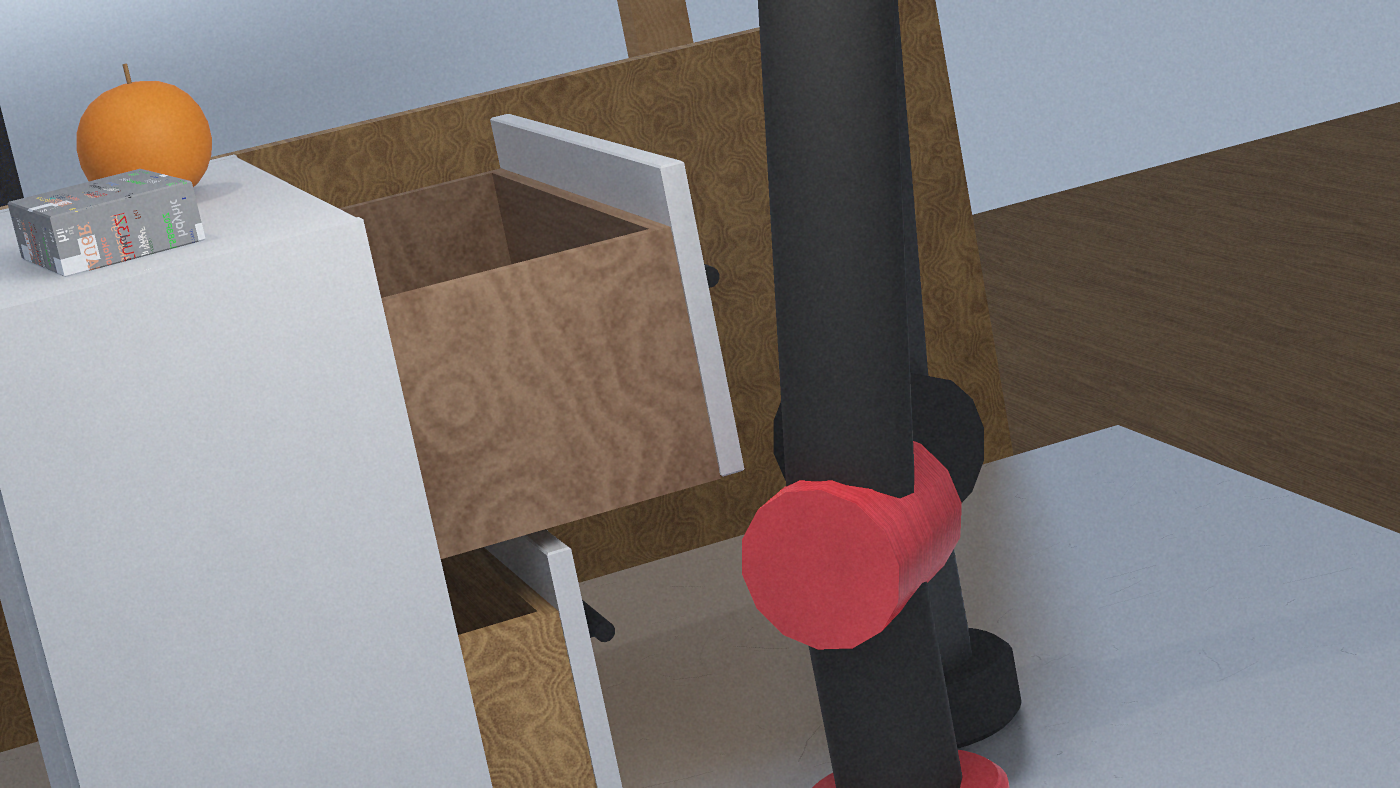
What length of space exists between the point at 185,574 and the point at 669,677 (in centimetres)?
42.5

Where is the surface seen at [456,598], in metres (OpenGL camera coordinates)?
(-0.133, -0.112, -1.481)

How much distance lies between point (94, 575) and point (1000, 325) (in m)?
4.246

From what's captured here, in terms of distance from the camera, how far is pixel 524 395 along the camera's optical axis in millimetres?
1264

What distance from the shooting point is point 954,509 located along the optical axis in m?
1.238

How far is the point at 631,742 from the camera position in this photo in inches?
58.23

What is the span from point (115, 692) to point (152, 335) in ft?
0.529

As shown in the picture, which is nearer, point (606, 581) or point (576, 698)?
point (576, 698)

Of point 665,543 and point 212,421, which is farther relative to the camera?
point 665,543

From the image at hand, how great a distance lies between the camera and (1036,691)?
56.57 inches

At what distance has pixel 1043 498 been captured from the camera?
5.764 ft

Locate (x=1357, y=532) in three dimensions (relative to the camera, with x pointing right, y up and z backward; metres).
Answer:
(0.383, -0.081, -1.579)

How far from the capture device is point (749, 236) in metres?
2.006

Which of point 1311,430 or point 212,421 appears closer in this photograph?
point 212,421

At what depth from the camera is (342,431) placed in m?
1.222

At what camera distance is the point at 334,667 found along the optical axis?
123.9 cm

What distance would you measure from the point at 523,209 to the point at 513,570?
23.4cm
